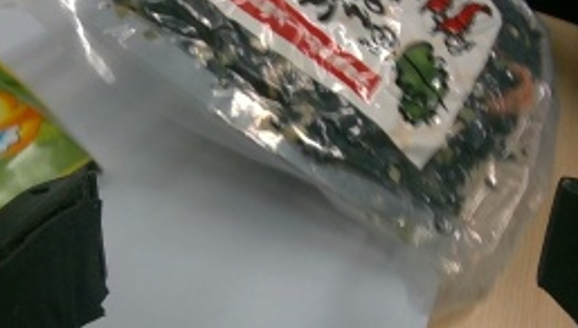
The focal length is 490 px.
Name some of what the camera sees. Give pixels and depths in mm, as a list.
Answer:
- bag [338,34]: 189 mm

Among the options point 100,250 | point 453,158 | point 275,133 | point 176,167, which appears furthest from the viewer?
point 176,167

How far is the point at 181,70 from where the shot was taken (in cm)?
17.3

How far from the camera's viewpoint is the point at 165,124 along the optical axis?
24.0cm

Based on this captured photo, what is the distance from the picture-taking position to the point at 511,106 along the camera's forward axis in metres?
0.217

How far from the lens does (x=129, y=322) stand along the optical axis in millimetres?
168

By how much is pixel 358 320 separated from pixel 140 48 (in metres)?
0.128

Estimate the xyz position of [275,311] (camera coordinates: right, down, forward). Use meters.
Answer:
(-0.005, 0.055, 0.180)

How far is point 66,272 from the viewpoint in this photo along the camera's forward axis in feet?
0.252

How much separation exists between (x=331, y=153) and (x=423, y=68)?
5.6 cm

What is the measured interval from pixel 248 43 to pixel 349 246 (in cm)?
9.2

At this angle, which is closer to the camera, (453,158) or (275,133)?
(275,133)

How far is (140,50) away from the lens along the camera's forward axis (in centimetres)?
17.3

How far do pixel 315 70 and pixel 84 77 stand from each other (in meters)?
0.139

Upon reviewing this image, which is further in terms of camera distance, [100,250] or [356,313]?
[356,313]

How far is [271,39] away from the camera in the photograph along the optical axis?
180 millimetres

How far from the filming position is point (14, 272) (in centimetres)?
6.5

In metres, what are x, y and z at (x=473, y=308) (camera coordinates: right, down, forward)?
(0.082, 0.064, 0.216)
